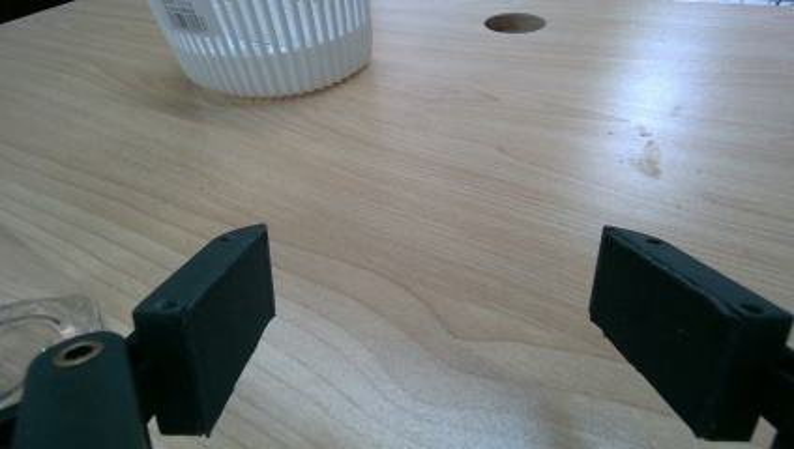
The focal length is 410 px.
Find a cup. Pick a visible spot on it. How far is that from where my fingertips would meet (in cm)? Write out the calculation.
Where the fingertips would meet: at (428, 247), depth ≈ 11.2 cm
Cup: at (266, 49), depth ≈ 24.2 cm
Forward = object depth − fingertip depth = 24.2 − 11.2 = 13.0 cm
Right of the fingertips ≈ -8.6 cm
Down from the fingertips ≈ -11.1 cm
Distance = √(forward² + right² + down²) = √(13.0² + (-8.6)² + (-11.1)²) = 19.1 cm
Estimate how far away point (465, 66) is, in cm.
28.5
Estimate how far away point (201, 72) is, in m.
0.27
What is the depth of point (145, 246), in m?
0.18
